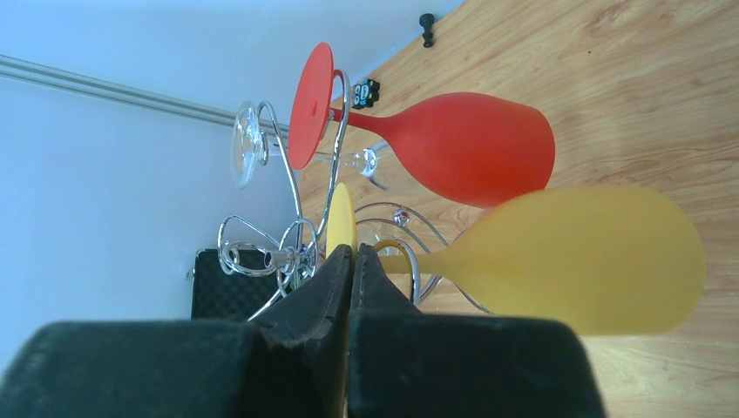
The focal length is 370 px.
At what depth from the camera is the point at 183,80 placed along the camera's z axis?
0.808 meters

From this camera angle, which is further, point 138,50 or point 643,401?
point 138,50

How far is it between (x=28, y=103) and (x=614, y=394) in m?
1.067

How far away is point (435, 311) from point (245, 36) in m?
0.578

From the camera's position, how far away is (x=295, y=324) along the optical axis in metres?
0.073

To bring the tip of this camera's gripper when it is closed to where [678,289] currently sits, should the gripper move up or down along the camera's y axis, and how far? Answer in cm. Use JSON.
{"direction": "down", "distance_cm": 2.0}

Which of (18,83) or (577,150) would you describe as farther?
(18,83)

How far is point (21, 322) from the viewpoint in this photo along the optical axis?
68.0cm

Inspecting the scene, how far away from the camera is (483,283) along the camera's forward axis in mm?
168

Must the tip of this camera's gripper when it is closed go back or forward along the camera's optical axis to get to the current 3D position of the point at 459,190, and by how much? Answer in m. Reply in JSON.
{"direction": "forward", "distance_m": 0.107}

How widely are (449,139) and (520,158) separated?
0.174ft

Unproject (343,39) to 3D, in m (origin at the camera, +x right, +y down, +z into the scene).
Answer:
(-0.041, -0.309, 0.688)

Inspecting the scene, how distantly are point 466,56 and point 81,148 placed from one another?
30.98 inches

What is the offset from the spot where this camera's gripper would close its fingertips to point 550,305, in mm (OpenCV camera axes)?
(87, 25, 14)

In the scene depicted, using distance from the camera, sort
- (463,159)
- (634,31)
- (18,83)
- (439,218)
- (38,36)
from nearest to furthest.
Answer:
(463,159) < (634,31) < (439,218) < (38,36) < (18,83)

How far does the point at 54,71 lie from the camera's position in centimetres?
75.2

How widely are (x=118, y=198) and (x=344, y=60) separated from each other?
0.566 meters

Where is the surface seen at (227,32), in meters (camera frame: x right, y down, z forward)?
(-0.245, -0.310, 0.661)

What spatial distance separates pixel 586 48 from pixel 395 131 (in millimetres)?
326

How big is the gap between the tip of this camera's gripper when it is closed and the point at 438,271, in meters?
0.047

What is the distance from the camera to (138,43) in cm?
68.4

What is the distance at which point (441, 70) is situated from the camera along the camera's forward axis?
23.97 inches

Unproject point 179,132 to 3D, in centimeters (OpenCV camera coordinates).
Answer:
(-45.0, -18.0, 90.2)

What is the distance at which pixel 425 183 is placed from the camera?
0.858 ft

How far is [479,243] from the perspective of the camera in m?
0.173

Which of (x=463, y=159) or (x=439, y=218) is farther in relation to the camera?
(x=439, y=218)

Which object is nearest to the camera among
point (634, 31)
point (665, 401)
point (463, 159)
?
point (463, 159)
